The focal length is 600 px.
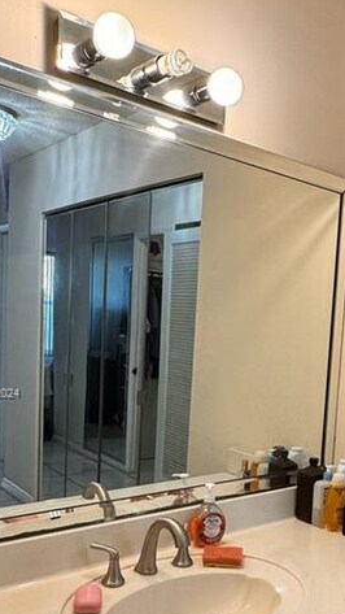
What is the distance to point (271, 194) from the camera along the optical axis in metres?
1.83

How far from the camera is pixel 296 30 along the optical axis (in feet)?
5.78

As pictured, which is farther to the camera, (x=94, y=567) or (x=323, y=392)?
(x=323, y=392)

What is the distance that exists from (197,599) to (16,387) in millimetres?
640

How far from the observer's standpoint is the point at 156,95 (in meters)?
1.50

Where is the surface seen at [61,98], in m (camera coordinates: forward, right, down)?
(1.41, -0.22, -0.43)

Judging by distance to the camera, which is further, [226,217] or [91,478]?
[226,217]

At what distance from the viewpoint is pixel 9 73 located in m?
1.34

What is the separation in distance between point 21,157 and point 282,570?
3.62 feet

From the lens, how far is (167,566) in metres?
1.37

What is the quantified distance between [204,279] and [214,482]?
22.9 inches

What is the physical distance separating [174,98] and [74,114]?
24cm

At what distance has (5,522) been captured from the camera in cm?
131

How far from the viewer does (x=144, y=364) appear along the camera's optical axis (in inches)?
64.3

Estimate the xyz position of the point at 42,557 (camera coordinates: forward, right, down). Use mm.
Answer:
(1304, -283, 557)

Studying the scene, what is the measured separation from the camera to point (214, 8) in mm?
1600

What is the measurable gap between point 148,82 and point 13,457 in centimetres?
88

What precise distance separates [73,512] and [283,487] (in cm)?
69

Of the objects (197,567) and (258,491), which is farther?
(258,491)

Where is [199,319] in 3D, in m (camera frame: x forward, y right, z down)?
(1.73, 0.08, 0.05)

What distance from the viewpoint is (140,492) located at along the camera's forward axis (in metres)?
1.55
